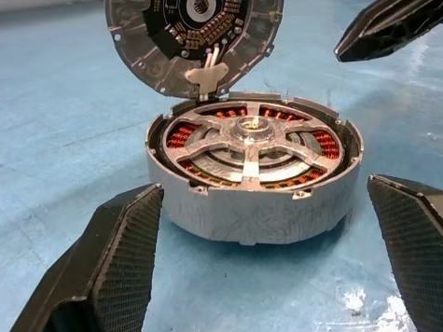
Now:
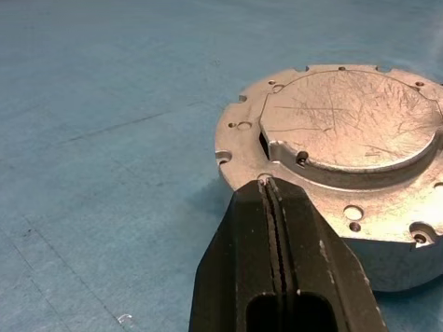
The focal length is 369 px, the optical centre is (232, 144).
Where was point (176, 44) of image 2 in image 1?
hidden
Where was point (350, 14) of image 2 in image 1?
[319, 30]
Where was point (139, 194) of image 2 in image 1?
[122, 185]
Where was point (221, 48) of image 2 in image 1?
hidden
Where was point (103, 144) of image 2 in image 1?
[92, 148]
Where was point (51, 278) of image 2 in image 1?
[49, 249]
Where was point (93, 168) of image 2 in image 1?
[83, 167]
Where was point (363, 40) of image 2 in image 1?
[329, 53]
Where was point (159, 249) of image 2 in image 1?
hidden
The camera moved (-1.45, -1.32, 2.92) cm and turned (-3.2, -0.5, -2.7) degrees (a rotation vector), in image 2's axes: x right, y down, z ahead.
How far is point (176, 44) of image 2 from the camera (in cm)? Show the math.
Same point in image 1: hidden, so can't triangulate
Depth ~ 30.0 cm
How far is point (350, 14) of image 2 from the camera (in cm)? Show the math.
Same point in image 1: (319, 30)
Lens distortion: small
Without the rotation = (319, 30) rotated by (3.2, 0.5, 2.7) degrees = (330, 11)
Parallax in x = 330 - 350 = -20 px
Pixels from centre = 330 - 232 = 98 px
Depth = (focal length * move right - pixels from centre * move ahead) / parallax = (369 * (-1.45) - 98 * 2.92) / (-20) = (-535.05 - 286.16) / (-20) = -821.21 / (-20) = 41.1 cm
